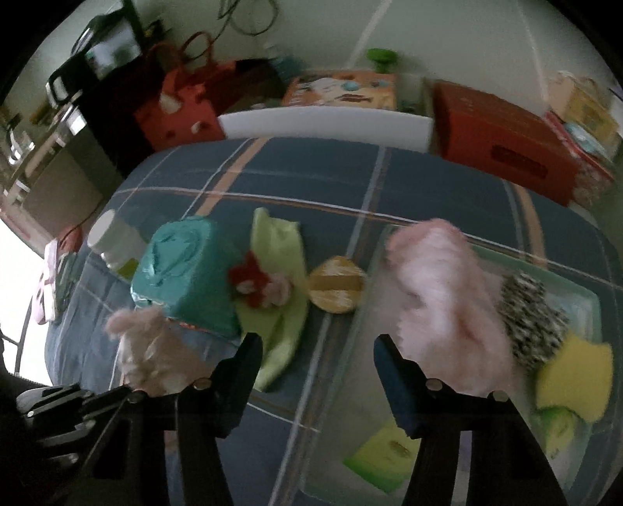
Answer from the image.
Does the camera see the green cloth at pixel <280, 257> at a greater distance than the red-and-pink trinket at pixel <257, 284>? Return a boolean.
True
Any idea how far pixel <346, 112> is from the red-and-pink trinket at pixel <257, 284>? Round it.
32 cm.
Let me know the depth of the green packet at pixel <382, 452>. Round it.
13 cm.
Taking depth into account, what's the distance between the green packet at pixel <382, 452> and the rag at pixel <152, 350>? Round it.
16 cm.
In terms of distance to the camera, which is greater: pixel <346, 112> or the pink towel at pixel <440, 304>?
Pixel <346, 112>.
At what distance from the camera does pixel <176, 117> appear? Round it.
41 cm.
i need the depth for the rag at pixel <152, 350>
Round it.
10 cm.
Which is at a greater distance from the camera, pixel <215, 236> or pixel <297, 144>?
Pixel <297, 144>.
